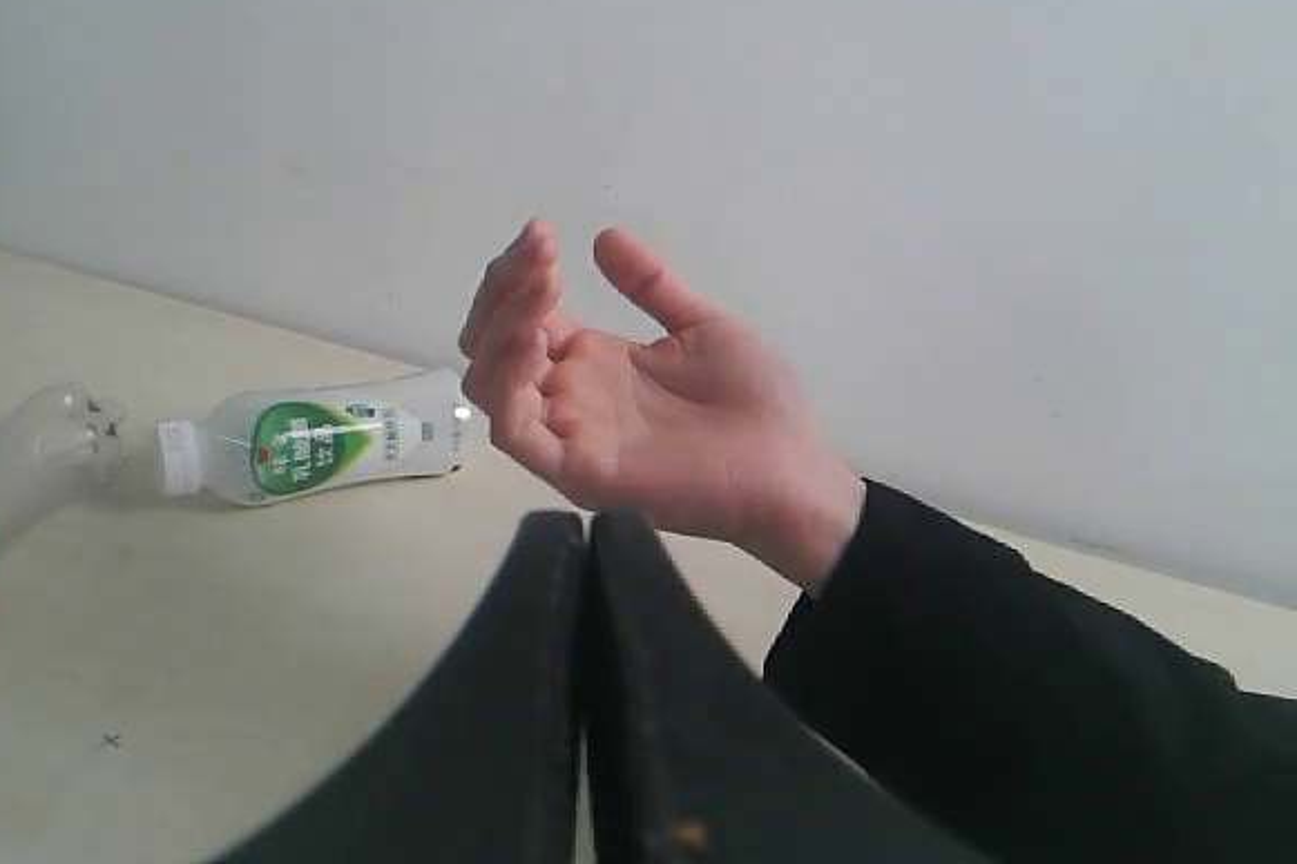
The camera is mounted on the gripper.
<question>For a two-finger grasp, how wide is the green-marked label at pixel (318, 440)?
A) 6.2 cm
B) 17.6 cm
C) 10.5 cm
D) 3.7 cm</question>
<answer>A</answer>
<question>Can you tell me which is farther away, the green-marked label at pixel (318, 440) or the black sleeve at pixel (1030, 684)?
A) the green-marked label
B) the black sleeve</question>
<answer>A</answer>
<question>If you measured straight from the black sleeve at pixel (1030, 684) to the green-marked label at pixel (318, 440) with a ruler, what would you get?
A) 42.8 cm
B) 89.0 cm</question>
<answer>A</answer>
